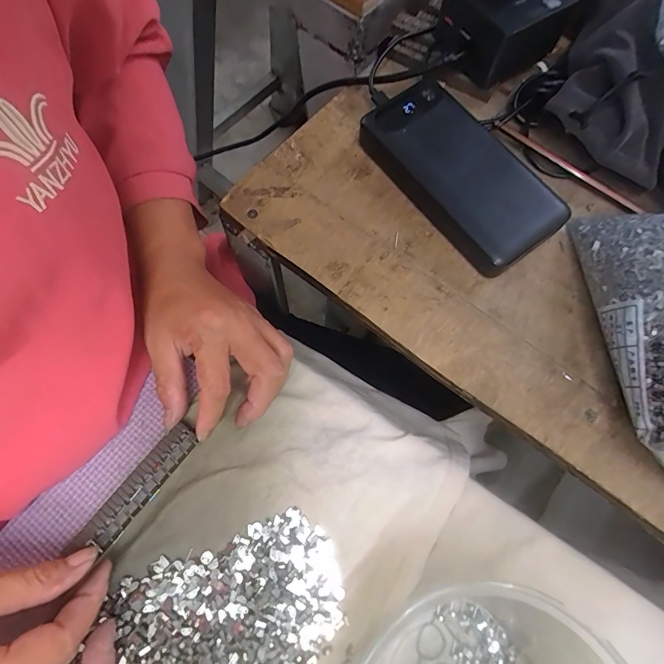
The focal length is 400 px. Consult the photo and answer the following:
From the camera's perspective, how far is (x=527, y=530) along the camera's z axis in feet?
0.86

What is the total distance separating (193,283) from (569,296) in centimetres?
26.2

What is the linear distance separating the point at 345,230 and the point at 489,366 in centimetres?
14.0

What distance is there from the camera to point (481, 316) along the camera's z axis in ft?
0.92

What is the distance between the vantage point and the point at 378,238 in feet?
0.98

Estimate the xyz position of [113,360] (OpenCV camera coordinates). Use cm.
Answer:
(-13.4, 1.8, 24.9)

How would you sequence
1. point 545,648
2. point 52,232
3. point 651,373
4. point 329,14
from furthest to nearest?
1. point 329,14
2. point 545,648
3. point 651,373
4. point 52,232

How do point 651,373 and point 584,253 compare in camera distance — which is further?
point 584,253

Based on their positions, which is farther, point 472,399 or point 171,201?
point 171,201

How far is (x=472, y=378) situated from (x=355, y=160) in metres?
0.19

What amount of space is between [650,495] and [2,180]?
1.208 ft

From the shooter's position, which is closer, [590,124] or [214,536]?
[214,536]

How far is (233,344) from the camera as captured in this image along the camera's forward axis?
257 millimetres

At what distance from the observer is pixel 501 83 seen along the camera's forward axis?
340 millimetres

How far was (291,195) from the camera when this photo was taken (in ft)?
1.02

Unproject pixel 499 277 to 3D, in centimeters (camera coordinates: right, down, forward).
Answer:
(12.1, -3.9, 29.2)

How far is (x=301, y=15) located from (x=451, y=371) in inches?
18.98

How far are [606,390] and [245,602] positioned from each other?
0.854 feet

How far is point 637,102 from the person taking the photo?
28.2cm

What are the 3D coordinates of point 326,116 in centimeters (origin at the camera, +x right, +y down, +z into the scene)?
(-0.4, -17.9, 33.6)

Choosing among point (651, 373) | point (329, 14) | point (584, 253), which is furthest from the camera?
point (329, 14)

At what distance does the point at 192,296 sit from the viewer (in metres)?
0.26

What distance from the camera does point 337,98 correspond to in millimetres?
344
